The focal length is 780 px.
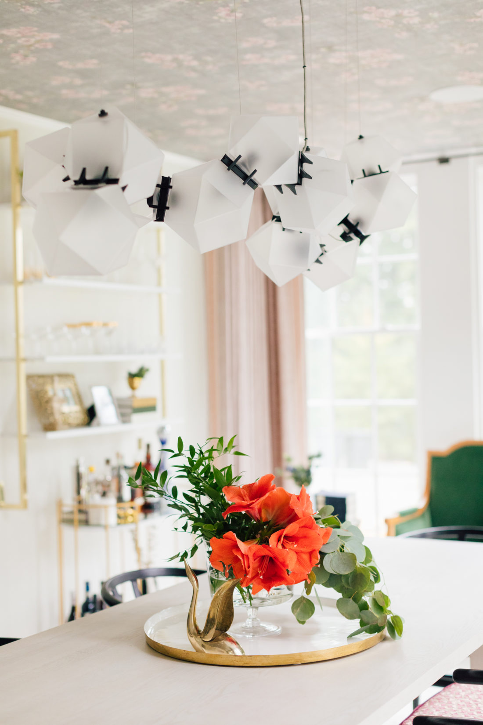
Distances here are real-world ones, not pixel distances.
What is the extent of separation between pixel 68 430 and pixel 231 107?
1.74 meters

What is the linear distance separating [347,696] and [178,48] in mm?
2447

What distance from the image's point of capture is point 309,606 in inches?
71.1

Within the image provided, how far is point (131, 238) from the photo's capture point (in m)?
1.50

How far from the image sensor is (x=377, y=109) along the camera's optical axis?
3.90 m

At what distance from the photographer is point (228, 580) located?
1763 mm

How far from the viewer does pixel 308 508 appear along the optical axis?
70.6 inches

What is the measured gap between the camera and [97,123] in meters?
1.49

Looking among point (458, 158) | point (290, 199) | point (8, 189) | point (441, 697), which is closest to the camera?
point (290, 199)

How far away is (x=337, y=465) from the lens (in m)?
5.36

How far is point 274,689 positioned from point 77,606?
2604mm

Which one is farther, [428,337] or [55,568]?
[428,337]

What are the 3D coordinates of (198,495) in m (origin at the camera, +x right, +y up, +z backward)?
(-0.10, -0.32, -1.90)

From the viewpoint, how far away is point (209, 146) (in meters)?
4.57

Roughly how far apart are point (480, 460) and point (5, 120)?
10.1 ft

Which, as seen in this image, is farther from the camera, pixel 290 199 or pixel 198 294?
pixel 198 294

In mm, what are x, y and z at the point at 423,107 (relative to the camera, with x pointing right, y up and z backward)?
(908, 1269, -3904)

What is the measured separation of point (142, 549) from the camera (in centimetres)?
448

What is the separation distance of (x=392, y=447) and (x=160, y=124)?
2.53m

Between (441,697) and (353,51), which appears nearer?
(441,697)

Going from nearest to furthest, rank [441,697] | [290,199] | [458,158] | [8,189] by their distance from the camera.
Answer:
1. [290,199]
2. [441,697]
3. [8,189]
4. [458,158]

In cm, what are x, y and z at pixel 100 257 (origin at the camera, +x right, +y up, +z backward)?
(-26, 20, -146)

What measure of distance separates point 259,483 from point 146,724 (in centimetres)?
60
